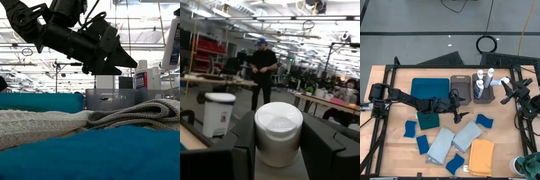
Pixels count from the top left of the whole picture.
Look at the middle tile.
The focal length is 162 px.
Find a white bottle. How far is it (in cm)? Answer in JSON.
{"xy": [278, 132], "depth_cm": 8.5}
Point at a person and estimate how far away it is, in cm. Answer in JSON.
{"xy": [263, 68], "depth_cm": 314.0}
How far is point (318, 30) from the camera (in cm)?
492.5
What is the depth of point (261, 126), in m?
0.09
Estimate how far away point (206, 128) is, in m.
2.30
